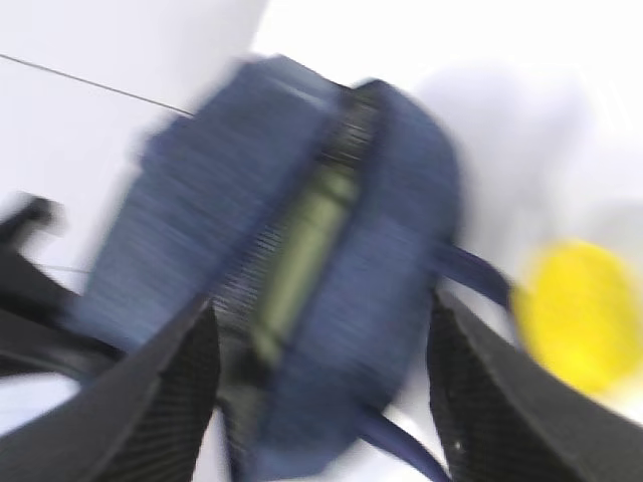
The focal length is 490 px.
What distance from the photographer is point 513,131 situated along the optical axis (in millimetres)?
297

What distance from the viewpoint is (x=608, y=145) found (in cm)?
23.1

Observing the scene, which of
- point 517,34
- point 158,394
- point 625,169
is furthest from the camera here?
point 517,34

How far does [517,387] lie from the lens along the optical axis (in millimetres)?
79

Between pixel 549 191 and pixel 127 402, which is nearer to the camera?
pixel 127 402

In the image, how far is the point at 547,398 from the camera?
0.248 ft

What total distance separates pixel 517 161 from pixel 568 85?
0.048m

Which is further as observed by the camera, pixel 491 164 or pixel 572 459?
pixel 491 164

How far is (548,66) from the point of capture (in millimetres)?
278

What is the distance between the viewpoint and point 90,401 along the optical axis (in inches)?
3.02

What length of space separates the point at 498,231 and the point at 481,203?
1.08 inches

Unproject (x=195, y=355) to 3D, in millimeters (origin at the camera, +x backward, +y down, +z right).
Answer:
(-101, 27, -26)

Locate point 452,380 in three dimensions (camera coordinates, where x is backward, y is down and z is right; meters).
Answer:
(-0.101, 0.032, 0.026)

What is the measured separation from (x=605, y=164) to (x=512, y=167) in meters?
0.065

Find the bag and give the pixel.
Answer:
(392, 302)

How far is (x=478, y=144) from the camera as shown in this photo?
0.331 meters

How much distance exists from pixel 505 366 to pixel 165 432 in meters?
0.060

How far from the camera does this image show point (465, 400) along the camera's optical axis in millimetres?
93
